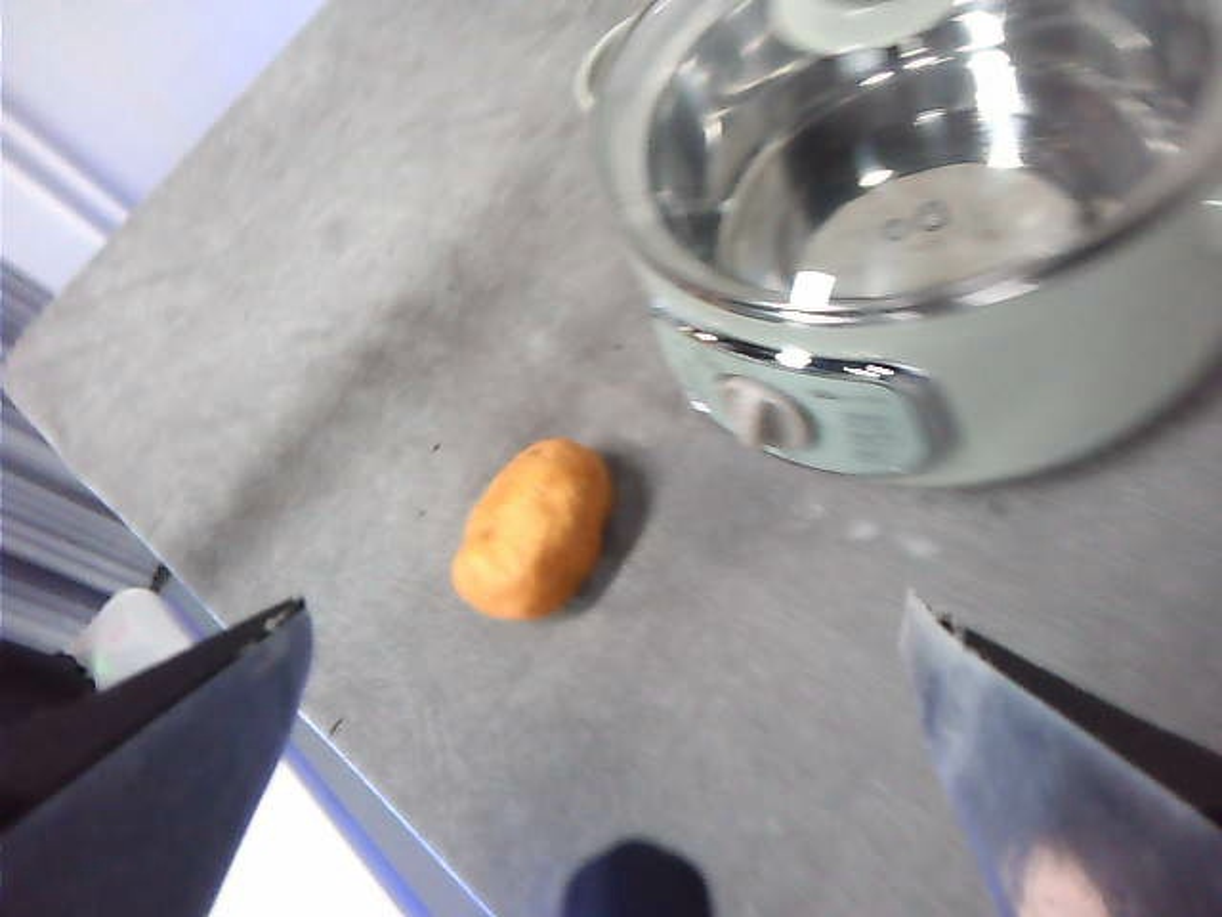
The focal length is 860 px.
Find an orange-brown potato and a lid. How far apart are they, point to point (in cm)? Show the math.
Orange-brown potato: pixel (531, 539), depth ≈ 38.3 cm
Lid: pixel (892, 157), depth ≈ 42.9 cm
Difference in the image plane ≈ 25.4 cm
Depth difference = 42.9 − 38.3 = 4.6 cm
Total distance = √(difference in the image plane² + depth difference²) = √(25.4² + 4.6²) = 25.8 cm
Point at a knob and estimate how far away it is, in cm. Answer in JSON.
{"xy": [760, 415], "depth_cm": 31.7}
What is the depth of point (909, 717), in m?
0.33
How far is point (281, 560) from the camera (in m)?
0.50
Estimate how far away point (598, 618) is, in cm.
40.6
